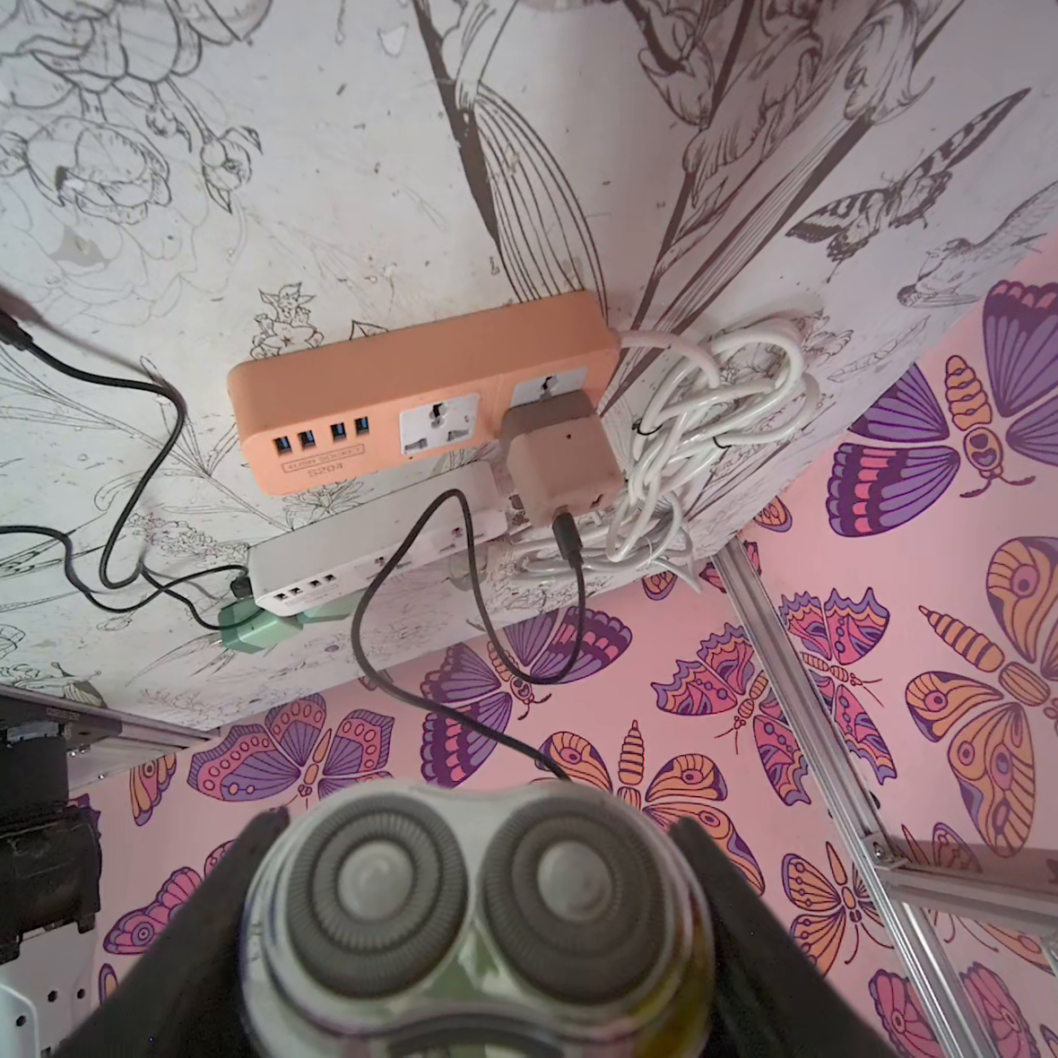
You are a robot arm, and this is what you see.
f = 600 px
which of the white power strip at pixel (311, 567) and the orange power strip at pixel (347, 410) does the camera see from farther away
the white power strip
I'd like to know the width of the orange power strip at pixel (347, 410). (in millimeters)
53 mm
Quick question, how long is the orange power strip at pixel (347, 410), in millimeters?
154 mm
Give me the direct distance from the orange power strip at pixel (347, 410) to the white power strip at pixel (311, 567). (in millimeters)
152 mm
